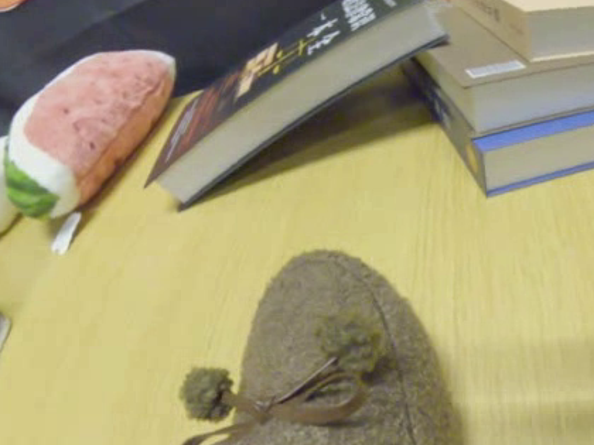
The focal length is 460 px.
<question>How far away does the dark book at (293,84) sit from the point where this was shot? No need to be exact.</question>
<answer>32 cm.</answer>
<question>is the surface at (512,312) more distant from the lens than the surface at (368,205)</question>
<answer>Nope.</answer>
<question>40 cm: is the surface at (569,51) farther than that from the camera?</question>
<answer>Nope.</answer>
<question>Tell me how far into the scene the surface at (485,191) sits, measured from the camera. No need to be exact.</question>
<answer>27 cm.</answer>
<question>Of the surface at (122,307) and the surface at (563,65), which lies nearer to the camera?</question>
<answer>The surface at (563,65).</answer>
